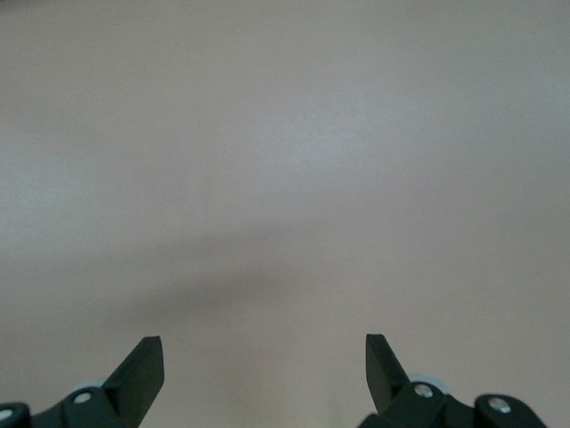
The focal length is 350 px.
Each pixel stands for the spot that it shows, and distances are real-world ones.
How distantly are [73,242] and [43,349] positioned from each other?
214 millimetres

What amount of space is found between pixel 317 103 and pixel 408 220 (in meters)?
0.266

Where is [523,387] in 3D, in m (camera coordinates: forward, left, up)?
(0.667, -0.461, -0.336)

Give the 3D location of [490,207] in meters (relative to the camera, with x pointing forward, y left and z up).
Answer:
(0.626, -0.372, 0.015)

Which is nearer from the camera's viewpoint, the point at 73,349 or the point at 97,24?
the point at 97,24

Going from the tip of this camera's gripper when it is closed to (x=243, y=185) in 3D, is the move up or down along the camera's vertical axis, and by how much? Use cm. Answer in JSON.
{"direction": "up", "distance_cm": 11.3}

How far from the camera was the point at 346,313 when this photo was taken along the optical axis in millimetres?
645

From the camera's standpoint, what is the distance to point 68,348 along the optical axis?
2.112 feet

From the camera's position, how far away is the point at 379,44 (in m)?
0.592

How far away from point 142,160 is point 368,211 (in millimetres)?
415

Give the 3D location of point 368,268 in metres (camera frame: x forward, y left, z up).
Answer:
(0.636, -0.149, -0.099)

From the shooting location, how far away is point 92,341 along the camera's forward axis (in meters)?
0.644

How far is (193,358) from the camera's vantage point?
65.1 cm

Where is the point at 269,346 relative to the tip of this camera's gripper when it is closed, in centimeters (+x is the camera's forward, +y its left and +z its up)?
(48.7, 2.3, -18.8)

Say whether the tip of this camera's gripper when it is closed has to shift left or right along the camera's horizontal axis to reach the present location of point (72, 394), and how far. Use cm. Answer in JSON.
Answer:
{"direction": "left", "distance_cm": 5.6}

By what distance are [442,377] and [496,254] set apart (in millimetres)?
258

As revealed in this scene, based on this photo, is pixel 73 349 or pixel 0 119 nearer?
pixel 0 119

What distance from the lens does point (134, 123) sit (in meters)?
0.603

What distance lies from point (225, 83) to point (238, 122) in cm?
7.0

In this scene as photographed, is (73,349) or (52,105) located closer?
(52,105)

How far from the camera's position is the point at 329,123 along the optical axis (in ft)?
1.993

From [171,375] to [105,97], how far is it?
524mm

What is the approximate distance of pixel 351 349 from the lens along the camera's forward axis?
0.653 metres

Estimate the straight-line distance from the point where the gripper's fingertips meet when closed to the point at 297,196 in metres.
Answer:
0.469

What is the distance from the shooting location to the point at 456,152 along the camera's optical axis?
61.5 centimetres
